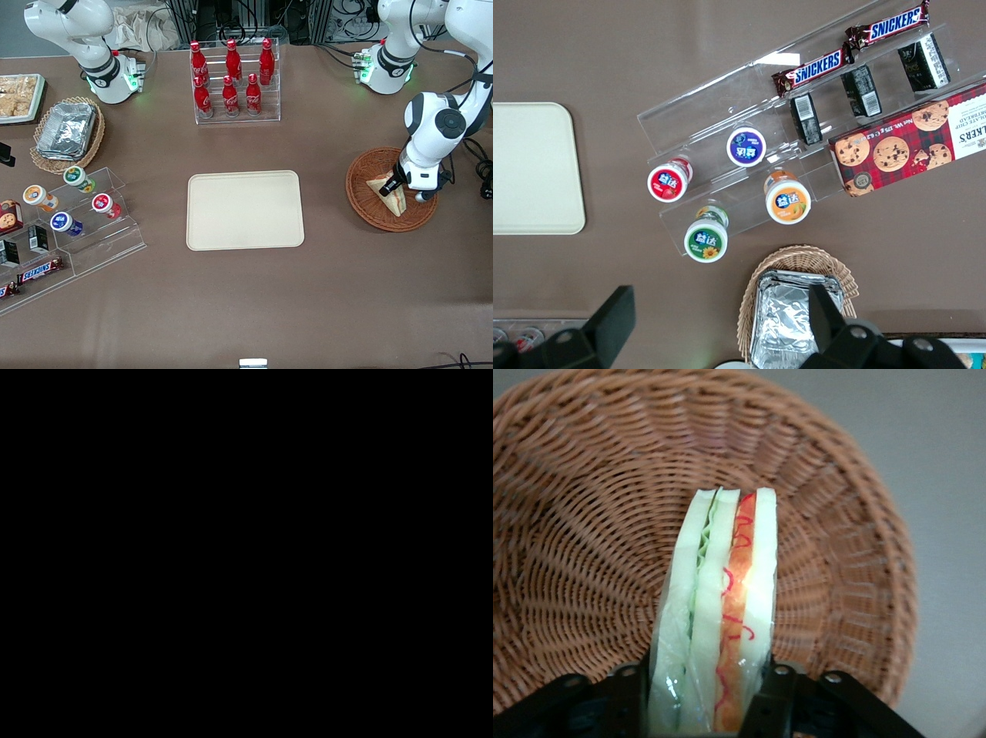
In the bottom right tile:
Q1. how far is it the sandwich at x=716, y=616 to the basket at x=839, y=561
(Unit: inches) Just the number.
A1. 4

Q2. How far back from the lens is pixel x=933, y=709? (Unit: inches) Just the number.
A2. 10

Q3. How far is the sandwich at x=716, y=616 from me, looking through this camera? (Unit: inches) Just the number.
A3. 5

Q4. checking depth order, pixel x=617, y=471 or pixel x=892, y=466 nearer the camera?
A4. pixel x=617, y=471

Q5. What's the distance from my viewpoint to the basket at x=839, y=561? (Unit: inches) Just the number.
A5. 8

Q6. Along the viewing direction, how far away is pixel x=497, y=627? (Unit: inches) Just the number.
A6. 8

